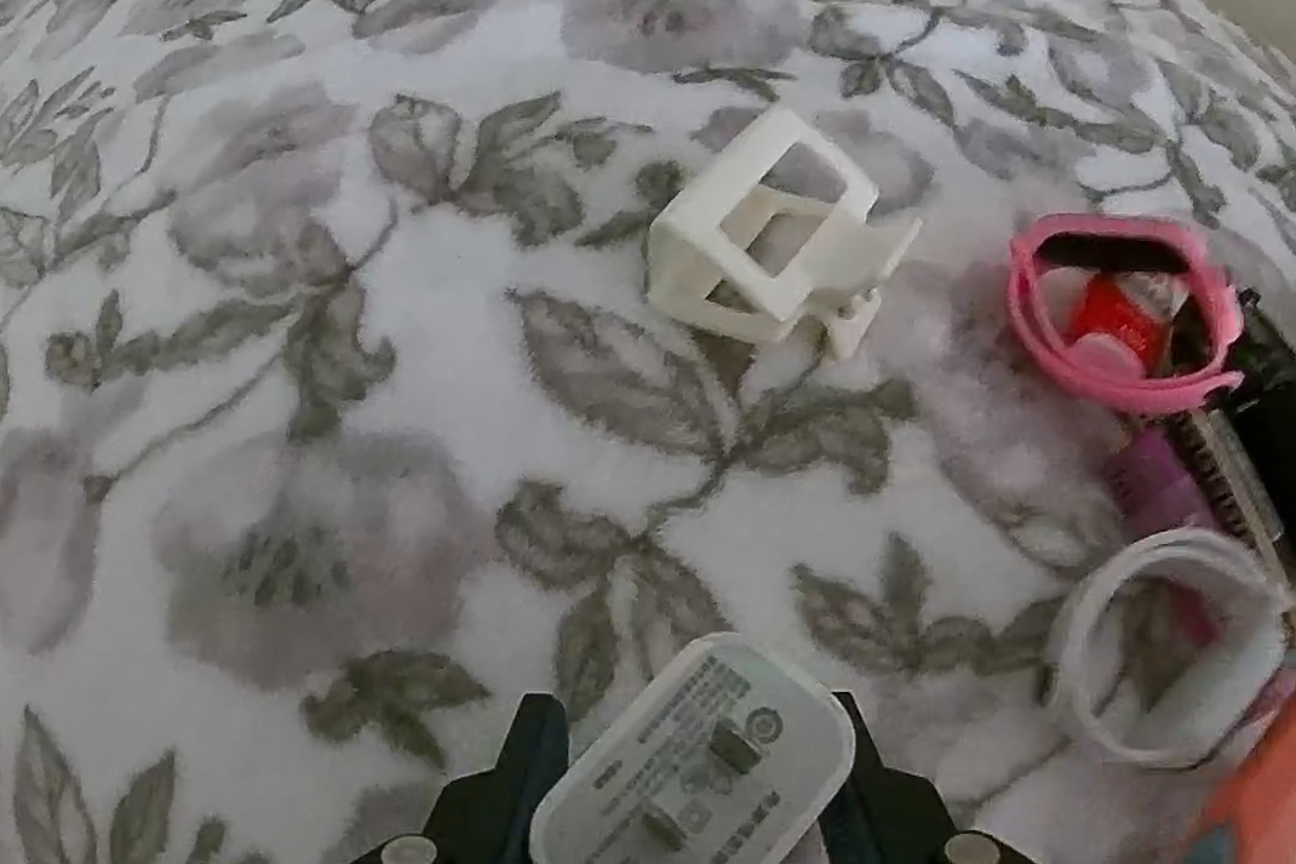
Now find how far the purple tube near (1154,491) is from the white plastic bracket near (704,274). 12cm.
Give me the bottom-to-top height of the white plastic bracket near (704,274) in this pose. 3cm.
